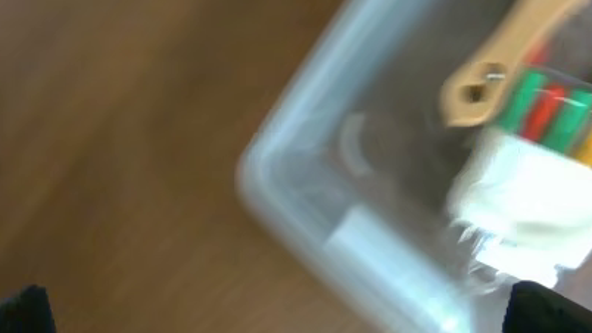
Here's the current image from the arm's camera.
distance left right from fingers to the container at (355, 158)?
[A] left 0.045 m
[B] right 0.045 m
[B]
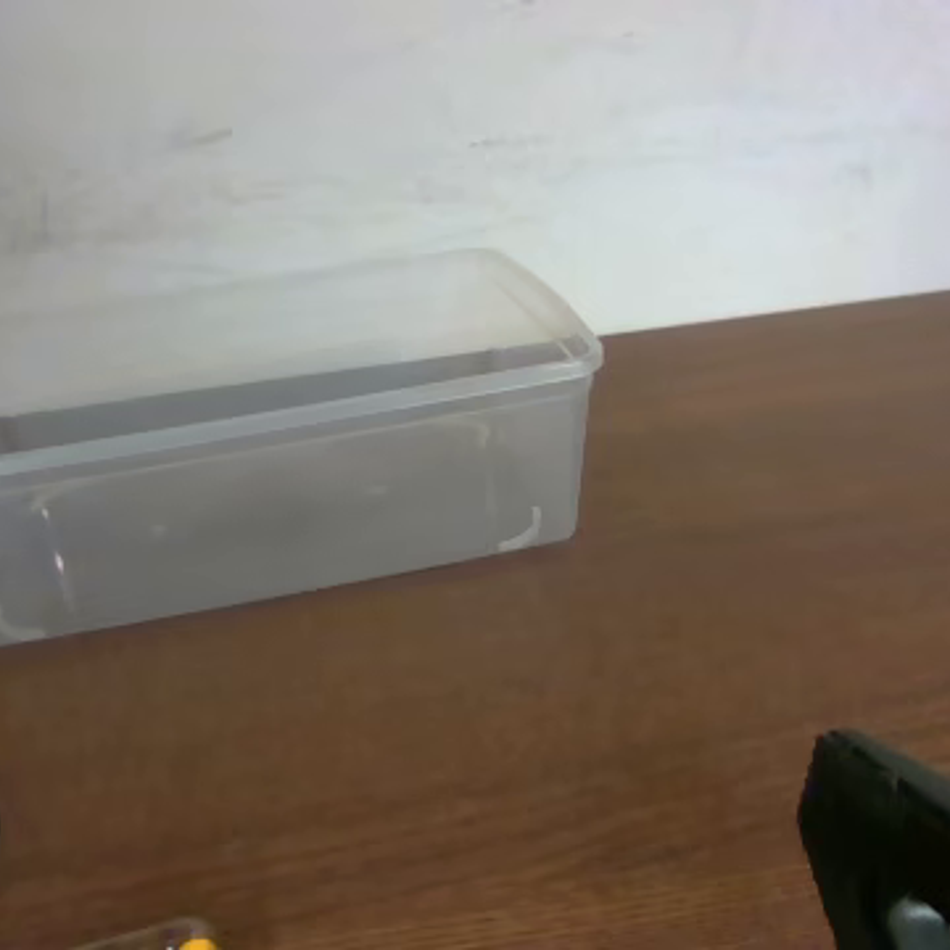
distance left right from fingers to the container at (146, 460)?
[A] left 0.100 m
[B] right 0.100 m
[A]
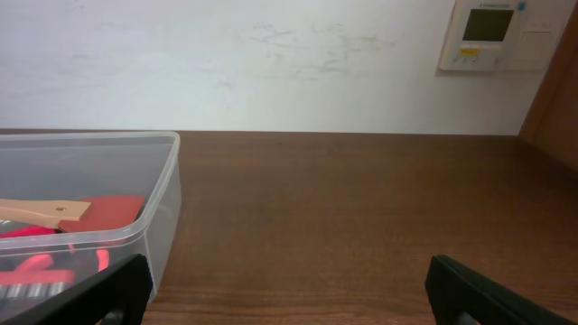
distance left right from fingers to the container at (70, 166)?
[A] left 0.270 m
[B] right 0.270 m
[A]
